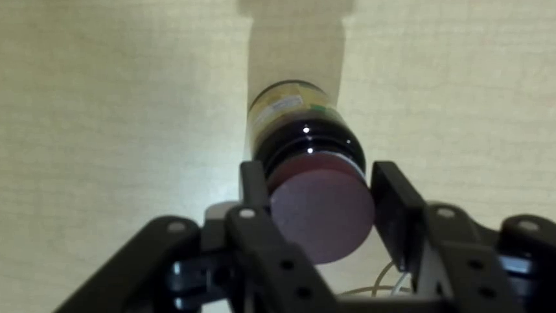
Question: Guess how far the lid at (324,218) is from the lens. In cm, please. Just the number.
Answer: 16.2

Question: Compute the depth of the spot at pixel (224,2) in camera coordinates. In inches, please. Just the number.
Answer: 9.0

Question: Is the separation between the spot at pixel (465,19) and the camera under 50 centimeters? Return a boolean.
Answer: True

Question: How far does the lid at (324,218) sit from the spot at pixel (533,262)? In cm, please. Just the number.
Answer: 6.2

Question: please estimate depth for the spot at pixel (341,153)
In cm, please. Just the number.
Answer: 17.8

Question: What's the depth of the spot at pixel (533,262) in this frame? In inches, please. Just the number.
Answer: 4.7

